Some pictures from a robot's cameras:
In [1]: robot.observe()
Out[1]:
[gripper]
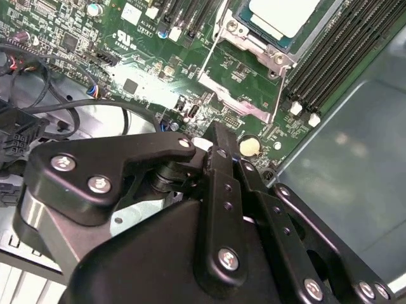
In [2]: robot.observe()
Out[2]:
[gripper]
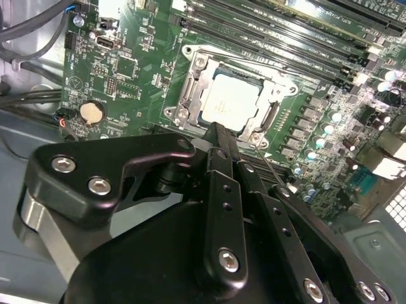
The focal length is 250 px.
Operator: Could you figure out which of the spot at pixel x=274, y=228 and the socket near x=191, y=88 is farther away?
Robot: Of the spot at pixel x=274, y=228 and the socket near x=191, y=88, the camera is farther from the socket near x=191, y=88.
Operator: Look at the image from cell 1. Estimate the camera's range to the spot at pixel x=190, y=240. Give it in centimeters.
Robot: Looking through the camera, the spot at pixel x=190, y=240 is about 7.1 cm away.
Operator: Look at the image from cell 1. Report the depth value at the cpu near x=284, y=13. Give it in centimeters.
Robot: In camera coordinates, the cpu near x=284, y=13 has a depth of 18.6 cm.
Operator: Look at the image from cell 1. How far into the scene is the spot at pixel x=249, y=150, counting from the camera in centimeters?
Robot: The distance from the camera to the spot at pixel x=249, y=150 is 24.5 cm.
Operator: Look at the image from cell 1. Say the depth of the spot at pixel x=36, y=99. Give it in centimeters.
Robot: Along the camera's viewing axis, the spot at pixel x=36, y=99 is 24.3 cm out.
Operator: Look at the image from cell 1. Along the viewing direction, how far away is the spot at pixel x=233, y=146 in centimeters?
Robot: The distance from the camera to the spot at pixel x=233, y=146 is 14.6 cm.
